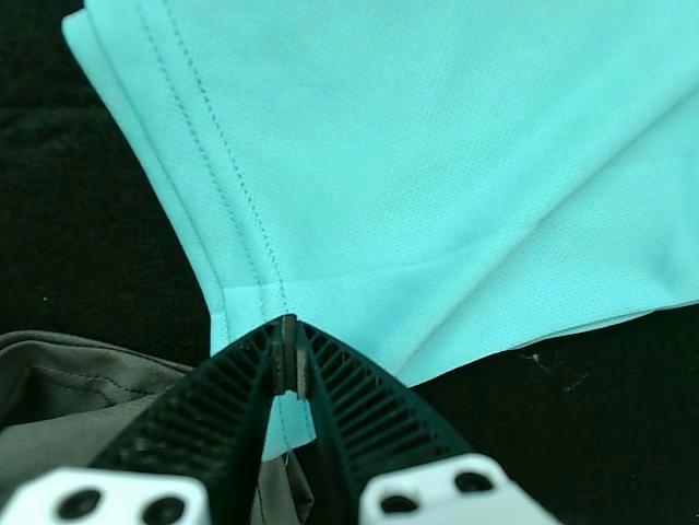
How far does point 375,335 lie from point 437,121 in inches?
2.59

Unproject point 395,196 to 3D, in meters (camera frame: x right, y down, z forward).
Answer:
(0.017, -0.017, 0.147)

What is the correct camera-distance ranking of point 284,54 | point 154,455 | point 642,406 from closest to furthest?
point 154,455 < point 284,54 < point 642,406

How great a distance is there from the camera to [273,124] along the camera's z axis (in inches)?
5.45

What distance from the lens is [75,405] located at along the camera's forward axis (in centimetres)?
16.8

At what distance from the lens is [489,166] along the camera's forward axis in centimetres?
14.7

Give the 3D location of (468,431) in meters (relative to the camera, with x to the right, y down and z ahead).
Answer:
(0.050, 0.068, 0.190)

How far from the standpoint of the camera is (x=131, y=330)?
0.164 m

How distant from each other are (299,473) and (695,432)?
0.151 m

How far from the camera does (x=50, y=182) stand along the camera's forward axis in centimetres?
14.7

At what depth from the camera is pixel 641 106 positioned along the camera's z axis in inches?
5.69

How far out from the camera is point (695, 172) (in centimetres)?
15.8

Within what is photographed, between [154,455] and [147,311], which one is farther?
[147,311]

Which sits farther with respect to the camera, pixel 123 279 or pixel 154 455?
pixel 123 279

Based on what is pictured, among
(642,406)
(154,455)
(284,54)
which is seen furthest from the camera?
(642,406)

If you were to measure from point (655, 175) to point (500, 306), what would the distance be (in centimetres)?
6.3

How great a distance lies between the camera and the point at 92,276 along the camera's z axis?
6.19 inches

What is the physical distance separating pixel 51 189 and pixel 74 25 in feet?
0.154

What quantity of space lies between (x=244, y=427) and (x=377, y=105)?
0.092m

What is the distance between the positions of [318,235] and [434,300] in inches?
1.60

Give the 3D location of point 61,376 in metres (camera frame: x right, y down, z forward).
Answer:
(-0.091, 0.040, 0.164)

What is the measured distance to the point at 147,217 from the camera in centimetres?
15.0

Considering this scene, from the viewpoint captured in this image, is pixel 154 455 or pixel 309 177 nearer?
pixel 154 455
